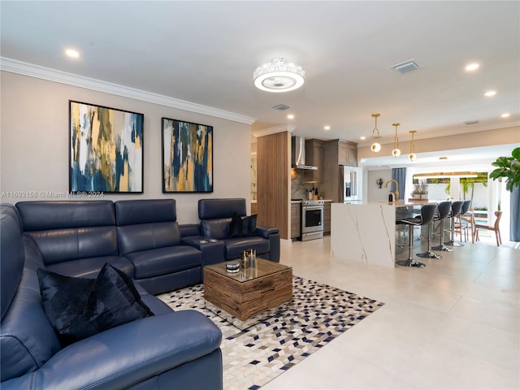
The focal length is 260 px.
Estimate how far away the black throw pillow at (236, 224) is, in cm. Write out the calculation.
Edges: (236, 212), (232, 237)
True size: about 39.8 cm
Apparent size = sqrt((236 - 232)^2 + (237 - 212)^2) = 25 px
Depth = focal length * true size / apparent size = 260 * 39.8 / 25 = 413.9 cm
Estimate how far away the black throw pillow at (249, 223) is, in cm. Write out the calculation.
Edges: (249, 215), (249, 235)
True size: about 32.8 cm
Apparent size = 235 - 215 = 20 px
Depth = focal length * true size / apparent size = 260 * 32.8 / 20 = 426.4 cm
